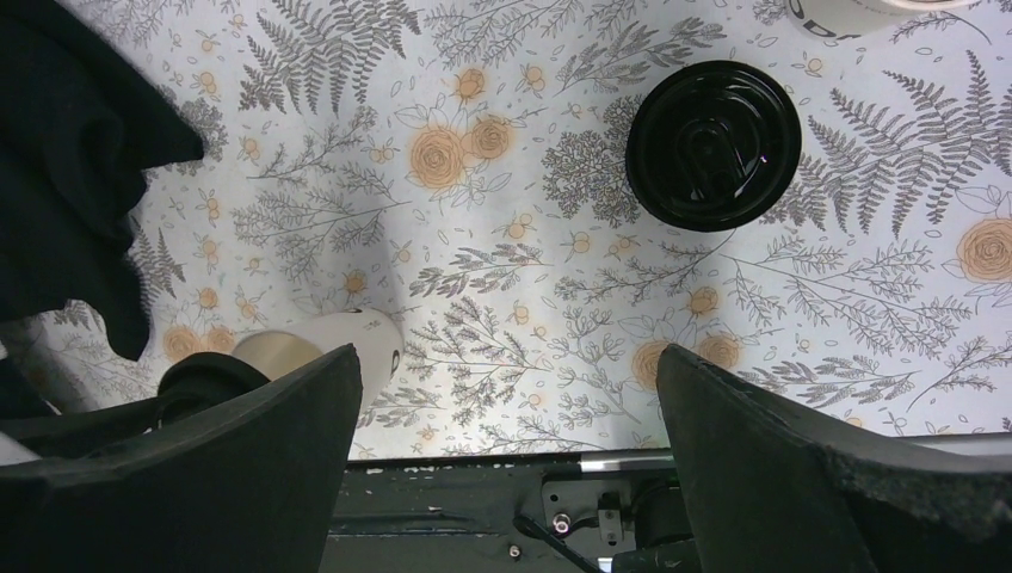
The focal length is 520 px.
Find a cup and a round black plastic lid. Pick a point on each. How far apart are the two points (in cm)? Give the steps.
Cup: pixel (283, 349), depth ~ 29.5 cm
Round black plastic lid: pixel (715, 136), depth ~ 28.4 cm
Gap in the image plane ~ 27.1 cm
Depth gap = 29.5 - 28.4 = 1.1 cm
Total distance = sqrt(gap in the image plane**2 + depth gap**2) = sqrt(27.1**2 + 1.1**2) = 27.1 cm
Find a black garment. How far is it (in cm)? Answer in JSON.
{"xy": [93, 128], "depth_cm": 36.7}
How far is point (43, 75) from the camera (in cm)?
38.7
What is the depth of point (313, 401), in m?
0.11
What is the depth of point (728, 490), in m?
0.10
